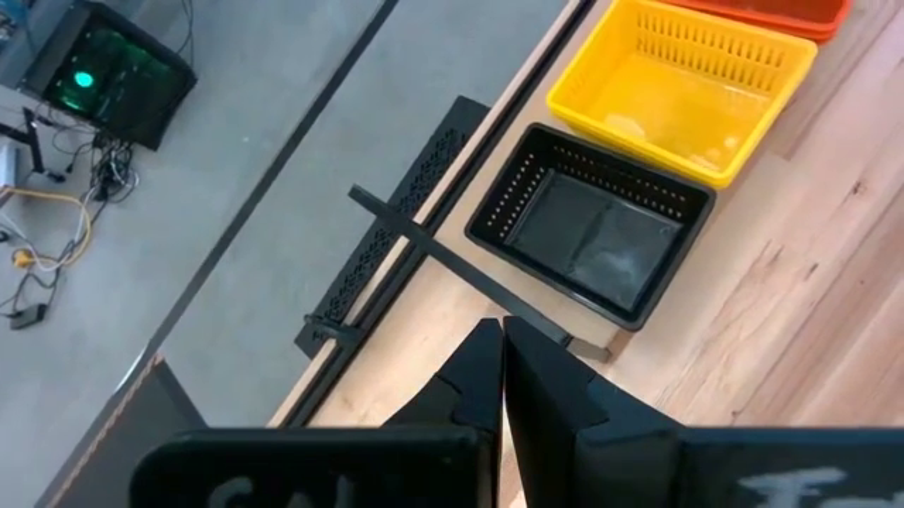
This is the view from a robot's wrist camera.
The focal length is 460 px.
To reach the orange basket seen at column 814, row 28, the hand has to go right.
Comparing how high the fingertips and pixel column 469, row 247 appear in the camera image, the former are lower.
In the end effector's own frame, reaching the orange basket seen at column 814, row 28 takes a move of 9.9 inches right, 4.0 inches up and 10.8 inches forward.
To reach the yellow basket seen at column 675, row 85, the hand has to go right.
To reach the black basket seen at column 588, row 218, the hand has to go right.
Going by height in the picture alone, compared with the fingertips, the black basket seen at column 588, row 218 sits higher.
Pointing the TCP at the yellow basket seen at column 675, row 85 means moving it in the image up.
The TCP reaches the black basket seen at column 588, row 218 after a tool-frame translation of 4.2 inches right, 1.9 inches down and 11.8 inches forward.
